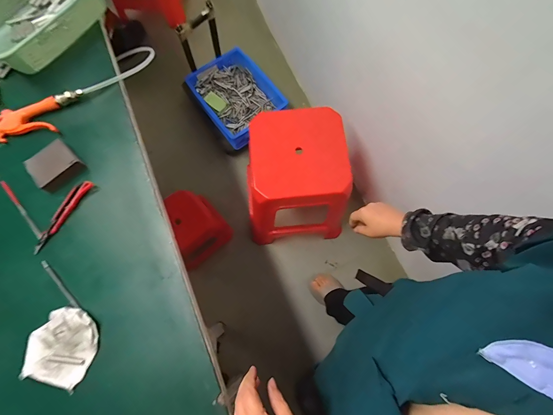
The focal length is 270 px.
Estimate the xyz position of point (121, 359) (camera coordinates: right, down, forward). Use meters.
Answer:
(-0.261, 0.255, 0.461)

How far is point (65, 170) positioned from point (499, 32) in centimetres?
76.4

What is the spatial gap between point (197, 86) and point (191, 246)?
0.780 m

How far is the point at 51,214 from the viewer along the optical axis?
530mm

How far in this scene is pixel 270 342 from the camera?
3.894 feet

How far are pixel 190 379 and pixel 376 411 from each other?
1.139 feet

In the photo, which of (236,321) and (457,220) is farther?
(236,321)

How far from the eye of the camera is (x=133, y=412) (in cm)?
43.6

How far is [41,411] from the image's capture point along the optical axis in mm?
433

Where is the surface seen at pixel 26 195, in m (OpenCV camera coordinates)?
(-0.491, -0.024, 0.537)

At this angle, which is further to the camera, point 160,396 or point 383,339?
point 160,396

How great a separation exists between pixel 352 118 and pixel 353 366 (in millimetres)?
907

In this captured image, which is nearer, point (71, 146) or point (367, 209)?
point (367, 209)

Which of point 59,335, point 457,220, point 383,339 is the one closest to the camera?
point 383,339

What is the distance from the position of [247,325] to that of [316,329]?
30.2 centimetres

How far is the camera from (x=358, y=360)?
0.955 ft

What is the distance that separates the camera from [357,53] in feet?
2.638

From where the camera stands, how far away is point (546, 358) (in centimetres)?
14.0

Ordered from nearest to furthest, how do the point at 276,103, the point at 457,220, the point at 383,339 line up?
the point at 383,339 < the point at 457,220 < the point at 276,103

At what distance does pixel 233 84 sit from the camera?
1.394 metres

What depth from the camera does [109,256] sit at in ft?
1.661

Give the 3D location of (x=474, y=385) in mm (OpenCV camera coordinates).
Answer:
(117, 105, 162)

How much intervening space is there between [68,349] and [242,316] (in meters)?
0.823
